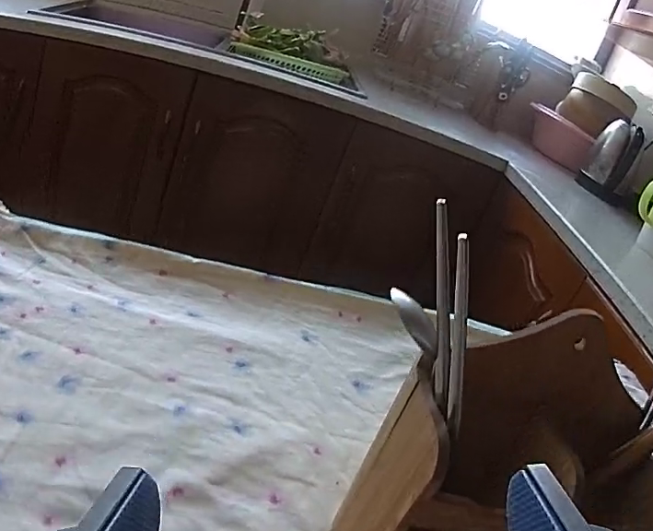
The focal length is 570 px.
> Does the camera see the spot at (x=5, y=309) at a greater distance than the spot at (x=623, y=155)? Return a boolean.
false
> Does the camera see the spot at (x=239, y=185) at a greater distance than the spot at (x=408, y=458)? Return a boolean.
true
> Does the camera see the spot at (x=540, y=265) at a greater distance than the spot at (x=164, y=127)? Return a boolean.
false
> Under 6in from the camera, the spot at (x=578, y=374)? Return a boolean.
false
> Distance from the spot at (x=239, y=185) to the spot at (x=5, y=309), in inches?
around 36in
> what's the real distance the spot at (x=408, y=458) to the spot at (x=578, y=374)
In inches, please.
around 4in
